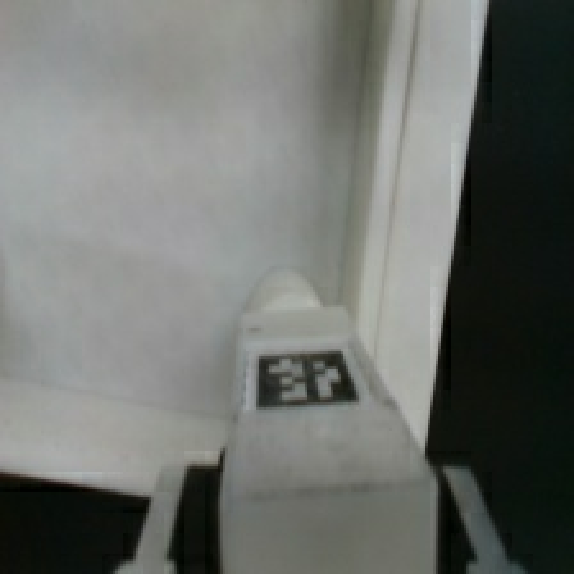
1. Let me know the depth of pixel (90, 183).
14 centimeters
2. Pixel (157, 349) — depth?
15 centimeters
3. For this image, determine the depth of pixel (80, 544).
15 centimeters
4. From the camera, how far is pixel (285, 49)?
14 centimeters
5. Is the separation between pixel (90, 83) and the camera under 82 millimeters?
no
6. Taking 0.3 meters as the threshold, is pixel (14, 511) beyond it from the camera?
no
